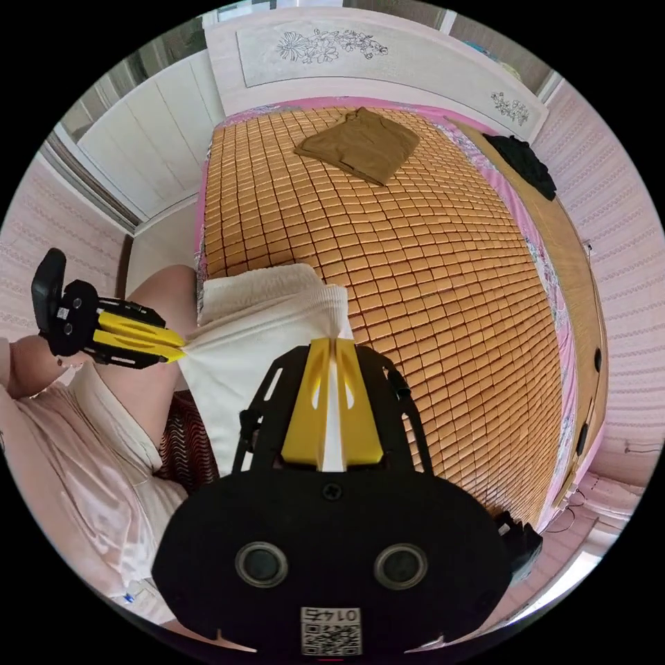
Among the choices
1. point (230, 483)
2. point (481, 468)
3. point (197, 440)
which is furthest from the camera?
point (197, 440)

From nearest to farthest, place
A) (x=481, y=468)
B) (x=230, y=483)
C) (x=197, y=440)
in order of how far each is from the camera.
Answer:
1. (x=230, y=483)
2. (x=481, y=468)
3. (x=197, y=440)

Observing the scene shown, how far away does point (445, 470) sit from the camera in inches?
10.99

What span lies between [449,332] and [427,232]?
0.663 feet

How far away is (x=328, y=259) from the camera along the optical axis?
0.993 ft

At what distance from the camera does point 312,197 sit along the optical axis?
0.32 metres

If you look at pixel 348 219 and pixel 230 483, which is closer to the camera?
pixel 230 483

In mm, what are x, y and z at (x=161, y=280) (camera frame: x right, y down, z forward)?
(-319, -110, 269)

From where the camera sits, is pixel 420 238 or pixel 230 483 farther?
pixel 420 238

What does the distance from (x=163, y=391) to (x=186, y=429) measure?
0.15 metres

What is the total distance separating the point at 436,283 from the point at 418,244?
3.27 inches

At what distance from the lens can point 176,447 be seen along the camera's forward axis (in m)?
0.31

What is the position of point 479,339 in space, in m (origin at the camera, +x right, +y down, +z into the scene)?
(0.288, 0.000, 0.313)

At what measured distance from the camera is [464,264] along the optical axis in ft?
1.07

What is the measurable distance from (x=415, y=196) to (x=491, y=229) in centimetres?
23.0

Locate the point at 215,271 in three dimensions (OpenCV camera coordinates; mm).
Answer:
(-203, -118, 291)

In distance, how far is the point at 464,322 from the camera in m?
0.32

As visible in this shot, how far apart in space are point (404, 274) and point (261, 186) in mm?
345

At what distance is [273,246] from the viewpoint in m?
0.30

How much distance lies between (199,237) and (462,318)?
21.64 inches

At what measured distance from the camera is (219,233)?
299mm

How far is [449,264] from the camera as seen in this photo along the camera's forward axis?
1.064 ft
